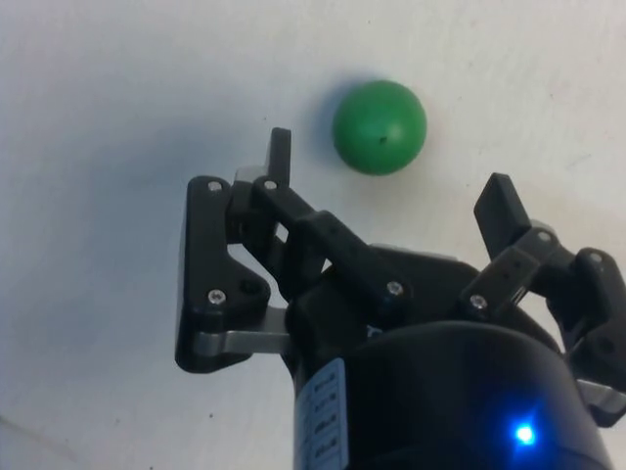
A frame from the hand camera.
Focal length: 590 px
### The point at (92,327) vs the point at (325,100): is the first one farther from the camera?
Yes.

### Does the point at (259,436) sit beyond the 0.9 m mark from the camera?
No.

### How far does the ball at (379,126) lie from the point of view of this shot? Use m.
Roughly 0.258 m.

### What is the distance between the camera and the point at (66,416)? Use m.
Roughly 0.438 m.

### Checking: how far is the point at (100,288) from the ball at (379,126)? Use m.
Roughly 0.207 m.

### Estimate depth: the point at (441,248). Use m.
Roughly 0.346 m.

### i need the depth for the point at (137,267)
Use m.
Roughly 0.356 m.

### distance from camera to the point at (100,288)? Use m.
Roughly 0.366 m.

